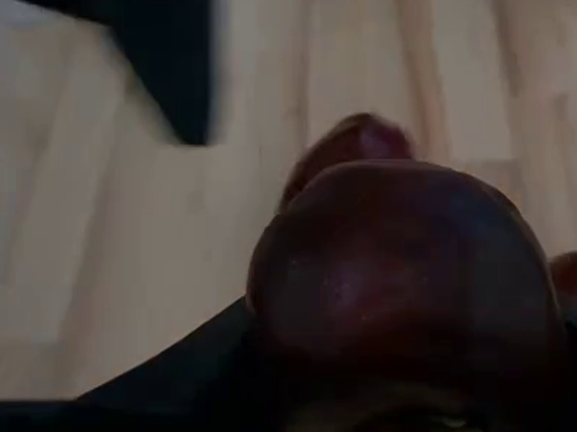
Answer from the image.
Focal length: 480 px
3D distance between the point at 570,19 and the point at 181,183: 29.5 cm
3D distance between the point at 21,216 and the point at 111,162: 6.6 cm
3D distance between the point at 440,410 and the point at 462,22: 33.6 cm
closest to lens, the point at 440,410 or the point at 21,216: The point at 440,410
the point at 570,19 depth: 31.5 cm
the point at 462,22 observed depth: 33.4 cm
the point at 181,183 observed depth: 32.4 cm
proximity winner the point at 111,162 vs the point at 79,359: The point at 79,359
